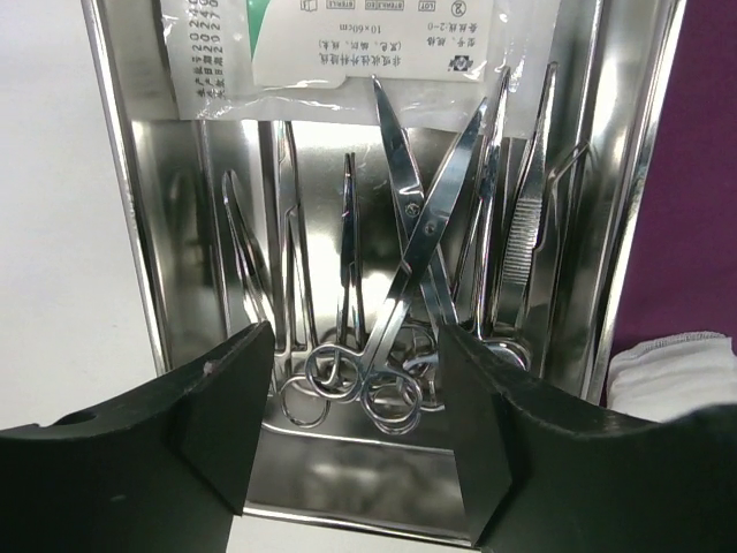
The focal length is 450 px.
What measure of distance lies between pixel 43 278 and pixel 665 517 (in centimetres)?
26.3

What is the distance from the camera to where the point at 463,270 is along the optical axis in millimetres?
178

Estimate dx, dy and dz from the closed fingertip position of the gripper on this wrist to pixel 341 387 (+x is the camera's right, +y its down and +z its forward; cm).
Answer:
(-0.8, 3.1, 5.4)

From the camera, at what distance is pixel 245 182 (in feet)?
0.609

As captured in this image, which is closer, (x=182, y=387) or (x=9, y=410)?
(x=182, y=387)

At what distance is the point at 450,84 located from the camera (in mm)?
153

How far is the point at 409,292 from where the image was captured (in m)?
0.177

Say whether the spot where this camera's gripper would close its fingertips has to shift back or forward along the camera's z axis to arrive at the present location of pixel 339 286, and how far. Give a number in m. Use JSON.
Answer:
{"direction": "forward", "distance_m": 0.046}

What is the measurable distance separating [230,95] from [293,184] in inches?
1.56

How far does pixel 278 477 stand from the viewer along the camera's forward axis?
206 millimetres

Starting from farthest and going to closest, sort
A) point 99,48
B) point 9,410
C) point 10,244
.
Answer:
point 9,410 > point 10,244 > point 99,48

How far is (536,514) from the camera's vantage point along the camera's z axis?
0.220 feet

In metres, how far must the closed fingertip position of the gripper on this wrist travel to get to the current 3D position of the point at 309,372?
0.065

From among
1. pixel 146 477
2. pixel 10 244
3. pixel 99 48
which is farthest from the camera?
pixel 10 244

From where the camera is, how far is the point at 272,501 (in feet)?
0.634

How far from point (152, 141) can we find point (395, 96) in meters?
0.086

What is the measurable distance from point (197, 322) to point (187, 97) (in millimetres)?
91

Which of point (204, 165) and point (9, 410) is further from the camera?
point (9, 410)

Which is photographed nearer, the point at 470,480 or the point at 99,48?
the point at 470,480

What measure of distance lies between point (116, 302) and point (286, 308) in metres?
0.088

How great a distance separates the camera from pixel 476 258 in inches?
6.88

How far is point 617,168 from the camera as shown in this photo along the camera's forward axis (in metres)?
0.124

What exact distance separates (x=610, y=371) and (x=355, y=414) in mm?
114

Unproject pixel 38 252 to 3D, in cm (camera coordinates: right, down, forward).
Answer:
(-16.2, -1.5, 21.6)

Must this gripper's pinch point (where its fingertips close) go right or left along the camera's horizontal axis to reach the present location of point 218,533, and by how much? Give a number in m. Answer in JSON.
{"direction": "left", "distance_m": 0.029}

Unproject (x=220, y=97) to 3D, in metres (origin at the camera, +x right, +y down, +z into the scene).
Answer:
(-0.055, -0.068, 0.163)

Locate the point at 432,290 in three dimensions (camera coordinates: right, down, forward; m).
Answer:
(0.024, 0.003, 0.176)
